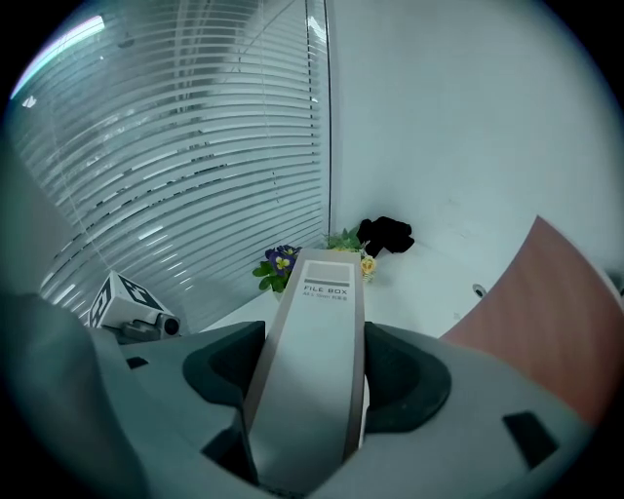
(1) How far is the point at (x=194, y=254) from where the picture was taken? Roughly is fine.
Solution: 26 cm.
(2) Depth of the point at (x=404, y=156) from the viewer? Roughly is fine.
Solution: 43 cm.
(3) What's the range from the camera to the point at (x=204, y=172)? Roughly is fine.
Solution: 22 cm.
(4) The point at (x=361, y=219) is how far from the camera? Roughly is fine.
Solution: 59 cm.
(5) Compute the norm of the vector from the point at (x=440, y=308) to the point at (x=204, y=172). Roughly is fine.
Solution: 63 cm.
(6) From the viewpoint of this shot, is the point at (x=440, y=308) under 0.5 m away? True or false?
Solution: True.
